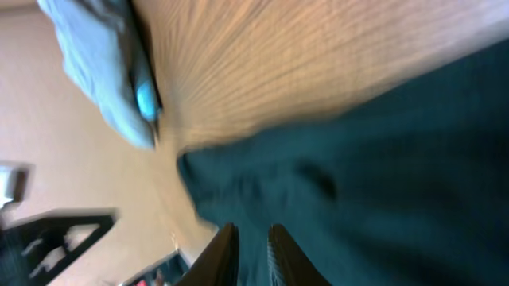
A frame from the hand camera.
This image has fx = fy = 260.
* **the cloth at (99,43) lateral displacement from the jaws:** left: 23.0 cm
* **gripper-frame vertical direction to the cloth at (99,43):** up
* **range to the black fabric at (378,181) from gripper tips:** 7.8 cm
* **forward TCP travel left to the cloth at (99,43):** 33.4 cm
